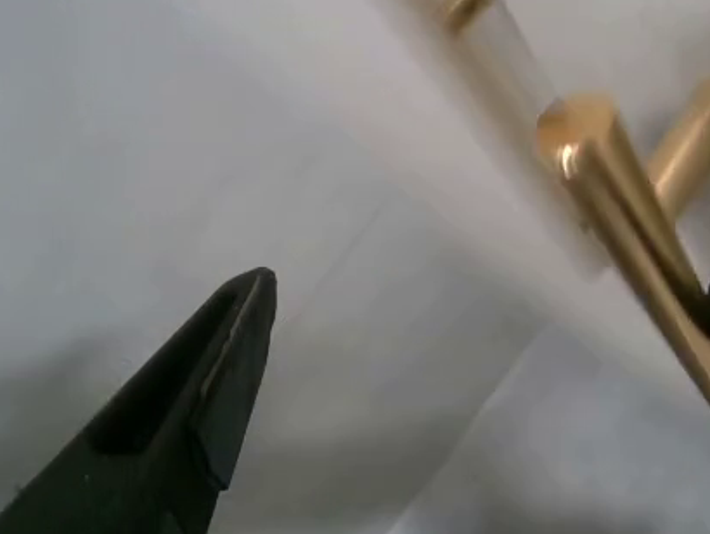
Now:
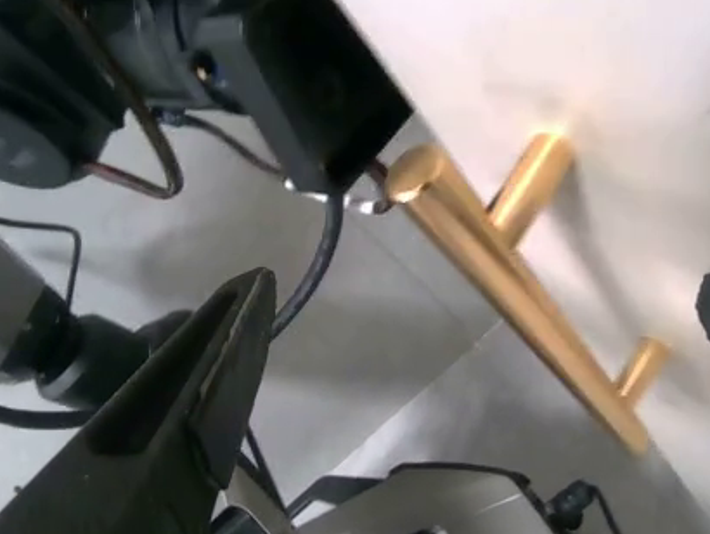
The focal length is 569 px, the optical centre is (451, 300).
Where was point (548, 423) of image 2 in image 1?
[548, 526]
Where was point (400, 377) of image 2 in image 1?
[384, 497]
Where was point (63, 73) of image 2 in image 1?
out of view
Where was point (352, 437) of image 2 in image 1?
out of view
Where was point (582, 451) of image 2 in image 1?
out of view
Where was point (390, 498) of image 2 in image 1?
out of view
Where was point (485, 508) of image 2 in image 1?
out of view
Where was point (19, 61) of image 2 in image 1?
out of view
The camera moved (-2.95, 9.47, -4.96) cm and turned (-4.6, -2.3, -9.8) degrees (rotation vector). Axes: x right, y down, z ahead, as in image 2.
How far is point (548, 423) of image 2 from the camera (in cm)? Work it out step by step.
In image 1: (548, 526)
Lens distortion: small
With the camera's turn undone = (548, 526) rotated by (4.6, 2.3, 9.8) degrees = (533, 491)
Shift in y = 491 − 423 = 68 px
Pixels from centre = 491 − 300 = 191 px
Depth = (focal length × move down − pixels from centre × move ahead) ÷ shift = (569 × 9.47 − 191 × (-4.96)) ÷ 68 = (5388.43 − (-947.36)) ÷ 68 = 6335.79 ÷ 68 = 93.2 cm
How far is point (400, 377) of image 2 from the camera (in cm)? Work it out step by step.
In image 1: (384, 497)
Lens distortion: small
With the camera's turn undone = (384, 497) rotated by (4.6, 2.3, 9.8) degrees = (380, 435)
Shift in y = 435 − 377 = 58 px
Pixels from centre = 435 − 300 = 135 px
Depth = (focal length × move down − pixels from centre × move ahead) ÷ shift = (569 × 9.47 − 135 × (-4.96)) ÷ 58 = (5388.43 − (-669.6)) ÷ 58 = 6058.03 ÷ 58 = 104.4 cm
